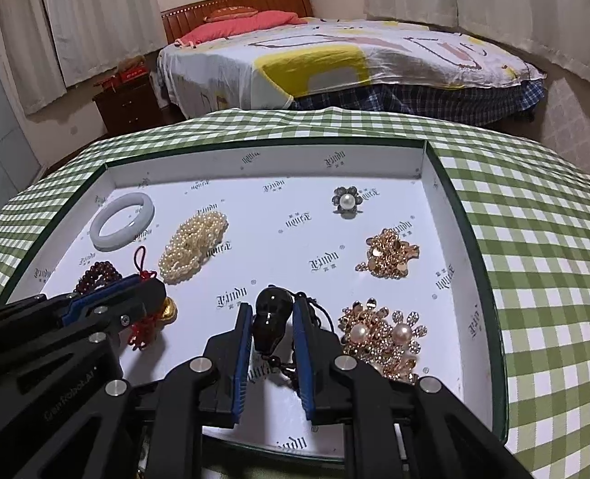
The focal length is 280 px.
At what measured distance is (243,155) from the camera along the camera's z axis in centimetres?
23.3

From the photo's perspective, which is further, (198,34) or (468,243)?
(198,34)

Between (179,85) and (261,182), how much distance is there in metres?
1.234

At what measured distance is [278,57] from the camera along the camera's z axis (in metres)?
0.398

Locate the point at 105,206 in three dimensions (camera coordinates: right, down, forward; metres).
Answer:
(-0.205, -0.037, 0.252)

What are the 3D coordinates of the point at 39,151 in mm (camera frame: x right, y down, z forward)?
(-2228, -800, 1596)

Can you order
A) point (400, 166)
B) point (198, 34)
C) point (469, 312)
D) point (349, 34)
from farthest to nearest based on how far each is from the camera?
point (198, 34) → point (349, 34) → point (400, 166) → point (469, 312)

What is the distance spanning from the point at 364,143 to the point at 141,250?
0.643 ft

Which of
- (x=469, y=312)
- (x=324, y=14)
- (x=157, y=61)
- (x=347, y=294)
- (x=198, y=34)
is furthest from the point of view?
(x=324, y=14)

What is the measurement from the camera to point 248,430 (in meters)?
0.105

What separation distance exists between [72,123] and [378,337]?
105.12 inches

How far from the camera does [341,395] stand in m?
0.066

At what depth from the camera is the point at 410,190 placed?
0.209m

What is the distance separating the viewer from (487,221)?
181 millimetres

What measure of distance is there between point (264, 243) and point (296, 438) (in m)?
0.122

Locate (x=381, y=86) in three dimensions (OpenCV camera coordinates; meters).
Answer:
(0.178, -0.302, 0.478)

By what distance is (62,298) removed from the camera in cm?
10.9

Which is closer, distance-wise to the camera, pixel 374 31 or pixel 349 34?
pixel 349 34

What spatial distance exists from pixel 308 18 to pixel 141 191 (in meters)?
2.495

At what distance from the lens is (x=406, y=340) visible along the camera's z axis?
110 mm

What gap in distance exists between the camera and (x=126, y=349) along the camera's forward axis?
0.449ft

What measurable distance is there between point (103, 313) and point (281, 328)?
78 mm
